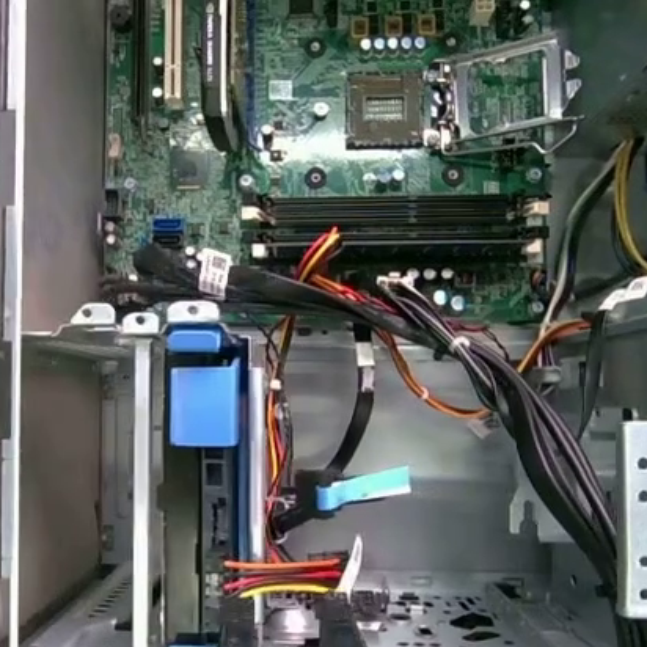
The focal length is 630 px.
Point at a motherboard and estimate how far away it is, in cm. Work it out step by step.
Position in the image: (272, 121)
Endpoints: (105, 151), (546, 160)
Apparent size = √((546 - 105)² + (160 - 151)²) = 441 px
True size ≈ 24.3 cm
Depth = focal length · true size / apparent size = 630 · 24.3 / 441 = 34.7 cm
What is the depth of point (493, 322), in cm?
34.0
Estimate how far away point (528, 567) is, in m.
0.348
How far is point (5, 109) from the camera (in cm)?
20.4
